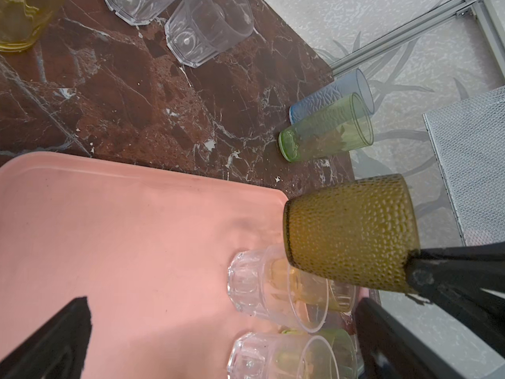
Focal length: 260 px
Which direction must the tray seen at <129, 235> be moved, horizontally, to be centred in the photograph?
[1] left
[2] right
2

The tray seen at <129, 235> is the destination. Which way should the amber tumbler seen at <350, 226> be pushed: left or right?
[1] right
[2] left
2

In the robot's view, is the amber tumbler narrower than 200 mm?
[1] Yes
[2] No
1

